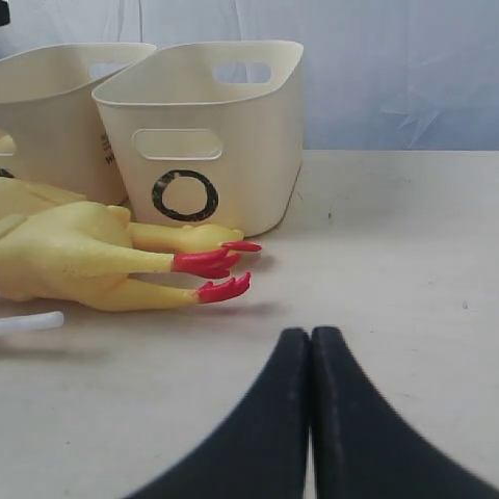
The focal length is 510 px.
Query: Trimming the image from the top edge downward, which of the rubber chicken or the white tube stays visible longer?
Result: the white tube
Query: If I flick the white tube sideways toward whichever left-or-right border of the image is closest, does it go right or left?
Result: left
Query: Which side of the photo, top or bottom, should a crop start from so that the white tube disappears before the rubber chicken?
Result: bottom
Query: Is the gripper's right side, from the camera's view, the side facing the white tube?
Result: no
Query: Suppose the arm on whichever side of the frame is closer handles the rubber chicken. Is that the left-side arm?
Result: yes
